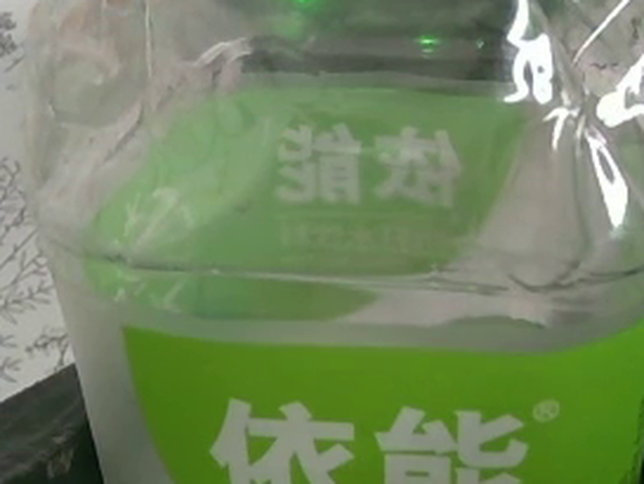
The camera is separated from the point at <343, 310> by 7 cm.
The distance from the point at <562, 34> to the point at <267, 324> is 3 cm.
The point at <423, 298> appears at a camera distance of 7 cm.
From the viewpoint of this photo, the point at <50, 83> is 8 cm away.
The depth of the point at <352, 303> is 7 cm.
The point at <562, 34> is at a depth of 7 cm.
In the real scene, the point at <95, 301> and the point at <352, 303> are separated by 2 cm, point to point.
